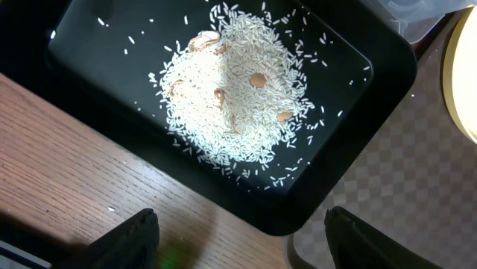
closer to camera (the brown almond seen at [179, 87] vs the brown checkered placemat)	the brown almond
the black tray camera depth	20.2 cm
